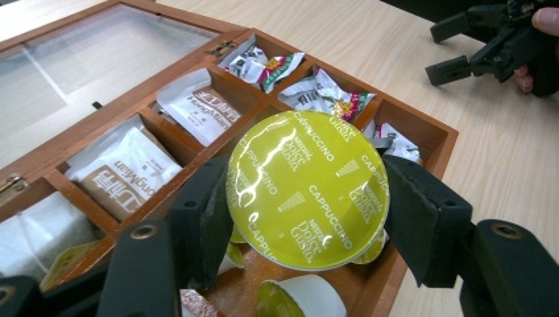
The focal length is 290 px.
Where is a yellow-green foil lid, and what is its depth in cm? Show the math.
Location: (307, 182)
Edges: (227, 190), (388, 190)
Apparent span = 388 - 227 = 161 px
Physical span ~ 5.0 cm
Depth = focal length * physical span / apparent span = 290 * 5.0 / 161 = 9.0 cm
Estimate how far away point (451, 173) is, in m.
0.252
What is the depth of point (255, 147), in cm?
9.3
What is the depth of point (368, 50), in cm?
35.3
